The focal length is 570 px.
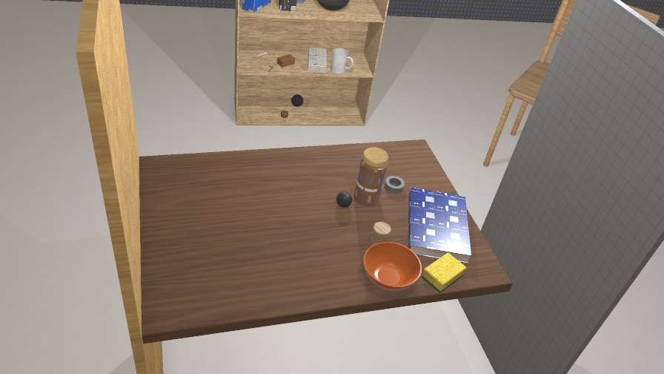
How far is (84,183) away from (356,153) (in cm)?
147.9

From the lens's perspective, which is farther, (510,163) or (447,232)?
(510,163)

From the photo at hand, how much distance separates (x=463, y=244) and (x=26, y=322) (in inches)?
60.46

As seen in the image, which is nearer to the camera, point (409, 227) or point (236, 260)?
point (236, 260)

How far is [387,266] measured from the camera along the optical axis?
4.203 feet

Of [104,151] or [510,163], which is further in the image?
[510,163]

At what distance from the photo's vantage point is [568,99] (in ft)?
5.124

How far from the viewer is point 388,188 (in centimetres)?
147.5

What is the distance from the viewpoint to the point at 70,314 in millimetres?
2013

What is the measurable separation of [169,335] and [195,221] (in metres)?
0.299

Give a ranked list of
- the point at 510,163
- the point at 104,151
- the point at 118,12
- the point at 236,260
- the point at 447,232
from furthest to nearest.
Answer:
the point at 510,163, the point at 447,232, the point at 236,260, the point at 118,12, the point at 104,151

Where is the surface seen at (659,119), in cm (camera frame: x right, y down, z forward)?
(73.0, -15.1, 127.7)

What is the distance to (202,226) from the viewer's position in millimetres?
1310

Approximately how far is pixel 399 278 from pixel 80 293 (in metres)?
1.358

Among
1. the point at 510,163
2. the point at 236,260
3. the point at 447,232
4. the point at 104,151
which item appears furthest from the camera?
the point at 510,163

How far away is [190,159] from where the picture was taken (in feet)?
4.865

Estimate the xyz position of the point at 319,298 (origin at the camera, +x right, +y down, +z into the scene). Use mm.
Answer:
(-27, 233, 1197)

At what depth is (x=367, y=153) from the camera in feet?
4.456

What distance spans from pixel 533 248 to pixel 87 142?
2062mm

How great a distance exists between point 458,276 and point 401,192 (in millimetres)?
301

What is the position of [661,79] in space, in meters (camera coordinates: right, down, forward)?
(0.727, -0.238, 1.263)

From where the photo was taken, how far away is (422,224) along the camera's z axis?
53.75 inches

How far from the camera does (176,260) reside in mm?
1227
